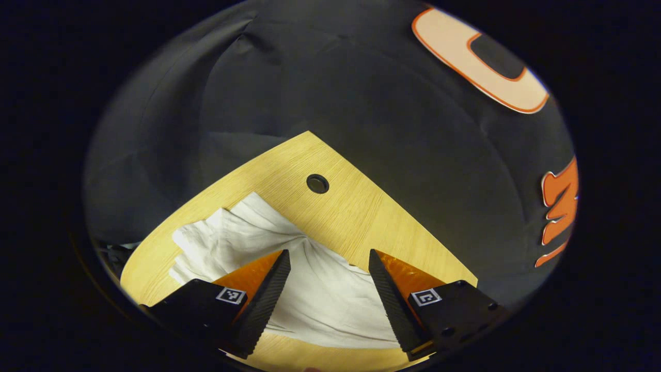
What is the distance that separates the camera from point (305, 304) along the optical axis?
9.39 inches

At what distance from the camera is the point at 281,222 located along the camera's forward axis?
0.310 m

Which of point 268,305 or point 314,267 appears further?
point 314,267

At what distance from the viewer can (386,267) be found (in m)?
0.109

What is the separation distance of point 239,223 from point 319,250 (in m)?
0.166

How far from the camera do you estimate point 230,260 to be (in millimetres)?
223

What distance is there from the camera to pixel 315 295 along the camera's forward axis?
0.835 feet

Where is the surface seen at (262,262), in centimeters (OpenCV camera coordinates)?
(-5.5, 6.7, 11.4)

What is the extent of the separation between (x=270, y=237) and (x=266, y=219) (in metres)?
0.042

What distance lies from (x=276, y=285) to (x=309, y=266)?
0.206 metres

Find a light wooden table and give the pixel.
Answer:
[356, 217]

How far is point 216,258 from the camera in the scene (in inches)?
8.36

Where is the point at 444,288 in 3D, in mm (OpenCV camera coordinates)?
(66, 65, 61)

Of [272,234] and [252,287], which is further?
[272,234]

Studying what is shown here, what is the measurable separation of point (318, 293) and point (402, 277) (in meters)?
0.241

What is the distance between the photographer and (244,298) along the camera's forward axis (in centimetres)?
6.0

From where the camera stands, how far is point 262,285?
0.268 ft
